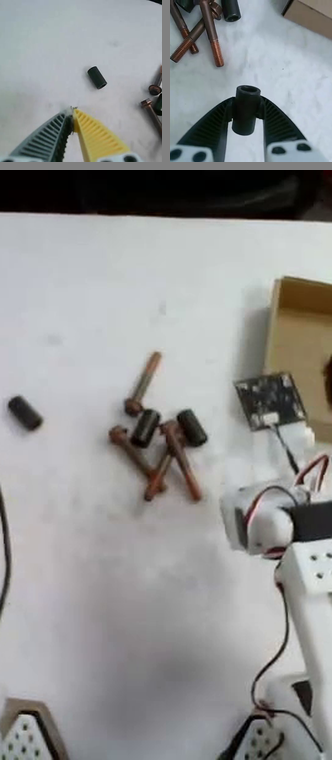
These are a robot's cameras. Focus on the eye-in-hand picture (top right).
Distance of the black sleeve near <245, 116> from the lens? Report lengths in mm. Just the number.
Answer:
118
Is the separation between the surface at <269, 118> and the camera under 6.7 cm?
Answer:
no
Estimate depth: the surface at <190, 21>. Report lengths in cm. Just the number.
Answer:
18
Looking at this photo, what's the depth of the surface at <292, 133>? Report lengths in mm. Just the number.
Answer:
89
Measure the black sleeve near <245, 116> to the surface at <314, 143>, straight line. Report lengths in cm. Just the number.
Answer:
11
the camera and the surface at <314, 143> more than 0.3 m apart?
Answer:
no
